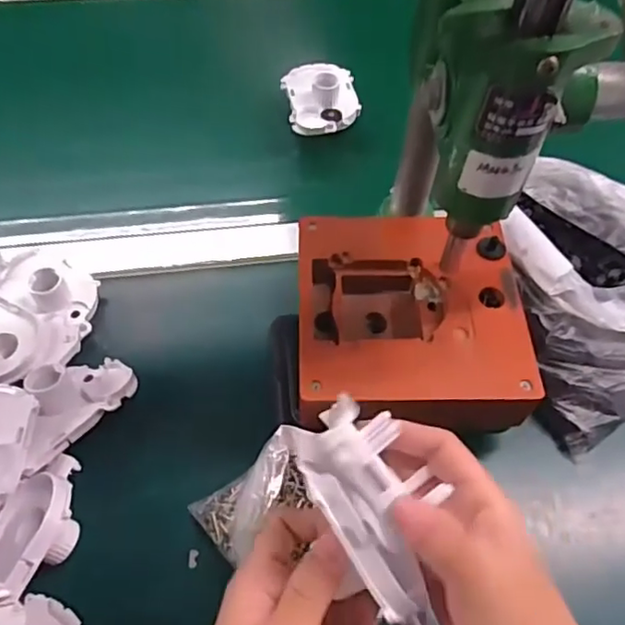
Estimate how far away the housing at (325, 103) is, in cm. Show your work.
Edge pixels: (281, 89), (354, 89)
Physical size ≈ 7.2 cm
Size in the image = 354 - 281 = 73 px
Focal length ≈ 600 px
Depth = focal length × physical size / size in the image = 600 × 7.2 / 73 = 59.2 cm
